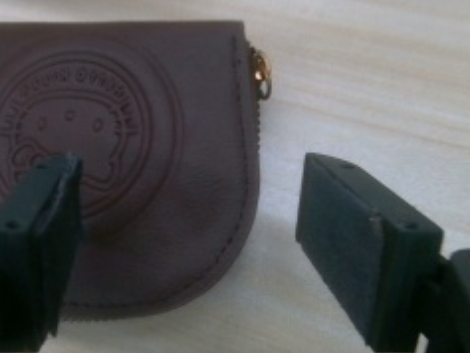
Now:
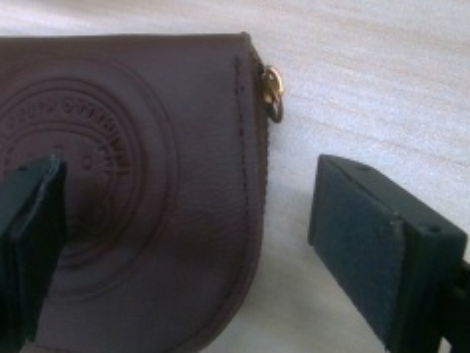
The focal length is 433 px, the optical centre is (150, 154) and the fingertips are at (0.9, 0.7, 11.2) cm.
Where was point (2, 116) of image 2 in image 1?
[16, 84]
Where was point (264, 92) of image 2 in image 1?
[255, 70]
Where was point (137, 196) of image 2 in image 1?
[144, 157]
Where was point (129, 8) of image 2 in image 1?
[125, 10]
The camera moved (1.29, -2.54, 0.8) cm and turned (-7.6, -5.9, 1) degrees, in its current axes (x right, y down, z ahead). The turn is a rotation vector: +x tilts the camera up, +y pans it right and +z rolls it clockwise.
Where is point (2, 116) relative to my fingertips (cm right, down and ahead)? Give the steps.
Match in image 1: (16, 84)
Lens distortion: small
Corrected for the turn = (16, 84) rotated by (7.6, 5.9, -1) degrees = (59, 28)
Parallax in y = 28 - 116 = -88 px
Pixels from centre = 28 - 154 = -126 px
Depth = (focal length * move down - pixels from centre * move ahead) / parallax = (433 * (-2.54) - (-126) * 0.8) / (-88) = (-1099.82 - (-100.8)) / (-88) = -999.02 / (-88) = 11.4 cm
Right of the camera = (x - centre x) * depth / focal length = (2 - 150) * 11.4 / 433 = -3.9 cm
Down from the camera = (y - centre y) * depth / focal length = (116 - 154) * 11.4 / 433 = -1.0 cm
Offset = (right, down, depth) - fingertips = (-3.9, -1.0, 11.4) - (0.9, 0.7, 11.2) = (-4.8, -1.7, 0.2) cm
Between the fingers? maybe
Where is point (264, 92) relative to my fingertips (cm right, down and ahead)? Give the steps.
Match in image 1: (255, 70)
Lens distortion: small
Corrected for the turn = (255, 70) rotated by (7.6, 5.9, -1) degrees = (306, 2)
Parallax in y = 2 - 92 = -90 px
Pixels from centre = 2 - 154 = -152 px
Depth = (focal length * move down - pixels from centre * move ahead) / parallax = (433 * (-2.54) - (-152) * 0.8) / (-90) = (-1099.82 - (-121.6)) / (-90) = -978.22 / (-90) = 10.9 cm
Right of the camera = (x - centre x) * depth / focal length = (264 - 150) * 10.9 / 433 = 2.9 cm
Down from the camera = (y - centre y) * depth / focal length = (92 - 154) * 10.9 / 433 = -1.6 cm
Offset = (right, down, depth) - fingertips = (2.9, -1.6, 10.9) - (0.9, 0.7, 11.2) = (2.0, -2.3, -0.3) cm
Between the fingers? no
